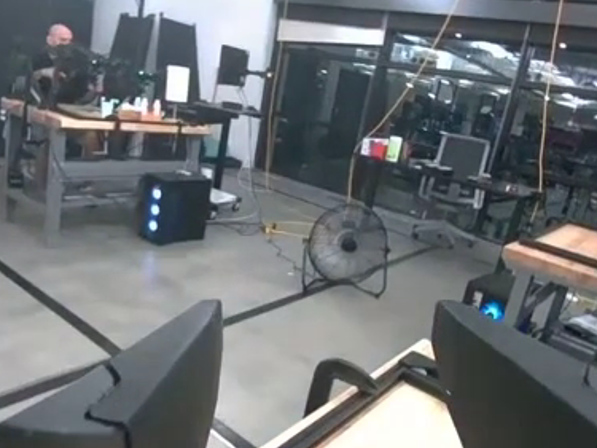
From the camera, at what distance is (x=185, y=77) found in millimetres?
3651

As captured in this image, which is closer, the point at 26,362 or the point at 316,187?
the point at 26,362

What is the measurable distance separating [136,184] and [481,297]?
255.0 cm

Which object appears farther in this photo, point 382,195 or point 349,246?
point 382,195

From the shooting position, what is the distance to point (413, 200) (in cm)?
489.1

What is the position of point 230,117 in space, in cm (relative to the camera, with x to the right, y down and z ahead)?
(-53.0, -82.3, 399.9)

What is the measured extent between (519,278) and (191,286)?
1.903 metres

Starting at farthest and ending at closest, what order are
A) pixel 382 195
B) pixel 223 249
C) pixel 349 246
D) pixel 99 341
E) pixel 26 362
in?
pixel 382 195 > pixel 223 249 > pixel 349 246 > pixel 99 341 > pixel 26 362

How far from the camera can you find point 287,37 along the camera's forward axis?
526.7 centimetres

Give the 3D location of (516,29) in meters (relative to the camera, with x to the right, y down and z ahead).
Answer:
(1.802, -1.605, 4.295)

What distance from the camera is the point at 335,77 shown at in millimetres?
5081

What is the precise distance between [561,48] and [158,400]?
481.7cm

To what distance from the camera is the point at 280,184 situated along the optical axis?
5489 mm

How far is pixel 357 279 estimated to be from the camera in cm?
349.8

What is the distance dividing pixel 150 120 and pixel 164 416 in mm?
3606

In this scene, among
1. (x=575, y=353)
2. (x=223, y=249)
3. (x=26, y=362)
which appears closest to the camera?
(x=26, y=362)

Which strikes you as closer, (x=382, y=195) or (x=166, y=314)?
(x=166, y=314)

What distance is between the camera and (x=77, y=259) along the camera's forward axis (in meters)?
3.183

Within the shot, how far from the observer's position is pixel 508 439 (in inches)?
3.09

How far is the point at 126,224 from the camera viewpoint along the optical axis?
3966 mm

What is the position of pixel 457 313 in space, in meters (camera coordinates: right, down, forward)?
(0.030, 0.017, 0.098)

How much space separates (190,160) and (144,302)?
141.2 cm

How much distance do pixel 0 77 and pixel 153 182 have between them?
186.9cm
